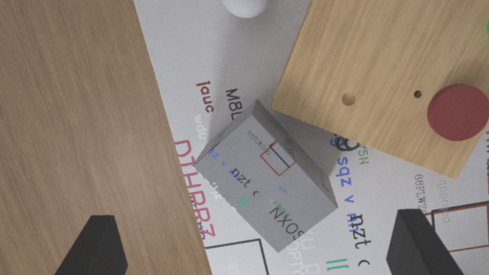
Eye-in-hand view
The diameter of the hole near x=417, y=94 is 0.7 centimetres.
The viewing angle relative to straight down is 17°.
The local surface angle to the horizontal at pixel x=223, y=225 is 0°.
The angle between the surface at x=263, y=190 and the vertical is 90°.
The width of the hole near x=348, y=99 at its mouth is 1.1 centimetres.
